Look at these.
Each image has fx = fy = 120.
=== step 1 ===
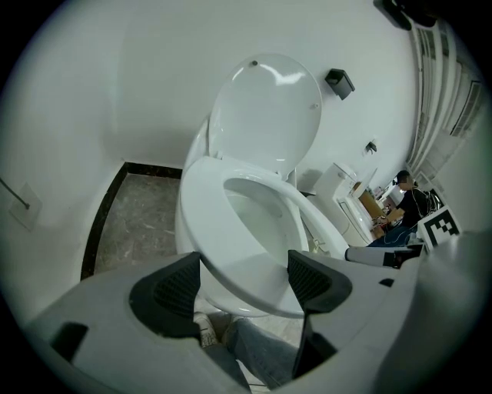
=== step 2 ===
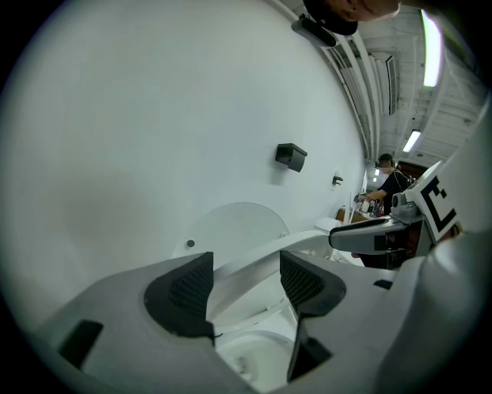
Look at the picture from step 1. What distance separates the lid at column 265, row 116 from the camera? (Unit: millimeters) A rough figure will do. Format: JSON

{"estimate_mm": 322}

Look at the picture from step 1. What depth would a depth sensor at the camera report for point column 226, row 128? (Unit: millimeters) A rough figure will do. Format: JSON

{"estimate_mm": 319}

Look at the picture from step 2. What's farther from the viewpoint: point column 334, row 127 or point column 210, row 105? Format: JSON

{"estimate": "point column 334, row 127"}

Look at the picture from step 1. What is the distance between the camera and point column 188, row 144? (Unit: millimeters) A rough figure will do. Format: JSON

{"estimate_mm": 615}

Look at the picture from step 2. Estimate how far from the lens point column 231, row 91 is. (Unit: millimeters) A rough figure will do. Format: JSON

{"estimate_mm": 412}

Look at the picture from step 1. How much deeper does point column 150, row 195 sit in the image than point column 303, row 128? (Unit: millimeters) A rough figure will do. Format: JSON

{"estimate_mm": 222}

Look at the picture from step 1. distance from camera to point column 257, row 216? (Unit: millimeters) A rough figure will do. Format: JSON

{"estimate_mm": 466}

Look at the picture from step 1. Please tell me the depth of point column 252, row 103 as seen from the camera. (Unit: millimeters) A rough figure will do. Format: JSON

{"estimate_mm": 290}

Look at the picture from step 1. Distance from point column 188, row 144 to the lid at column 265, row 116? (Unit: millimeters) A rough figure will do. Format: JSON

{"estimate_mm": 501}

